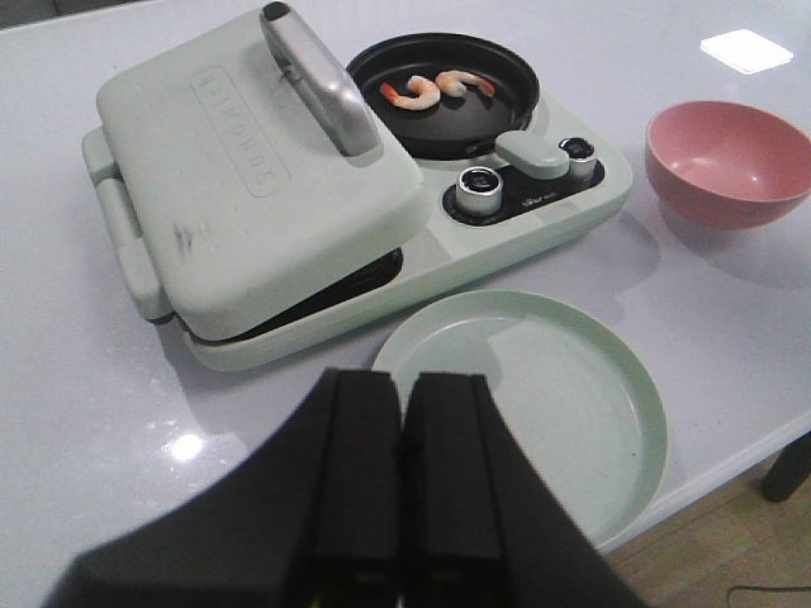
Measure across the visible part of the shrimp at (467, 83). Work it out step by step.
True size ~ 5.0 cm
Opposite edges: (436, 83), (492, 83)
Size in the image = 492 - 436 = 56 px
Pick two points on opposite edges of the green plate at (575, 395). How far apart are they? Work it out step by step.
True size ~ 17.8 cm
Opposite edges: (427, 307), (660, 480)
Size in the image = sqrt((660 - 427)**2 + (480 - 307)**2) = 290 px
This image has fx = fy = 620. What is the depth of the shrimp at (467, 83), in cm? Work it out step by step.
Depth = focal length * true size / size in the image = 620 * 5.0 / 56 = 55.4 cm
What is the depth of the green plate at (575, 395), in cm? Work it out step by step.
Depth = focal length * true size / size in the image = 620 * 17.8 / 290 = 38.1 cm
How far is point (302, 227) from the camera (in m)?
0.355
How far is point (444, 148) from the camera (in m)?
0.477
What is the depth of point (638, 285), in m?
0.480
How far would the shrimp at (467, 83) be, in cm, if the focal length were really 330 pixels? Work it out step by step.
Depth = focal length * true size / size in the image = 330 * 5.0 / 56 = 29.5 cm
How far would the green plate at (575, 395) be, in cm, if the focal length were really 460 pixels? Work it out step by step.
Depth = focal length * true size / size in the image = 460 * 17.8 / 290 = 28.2 cm
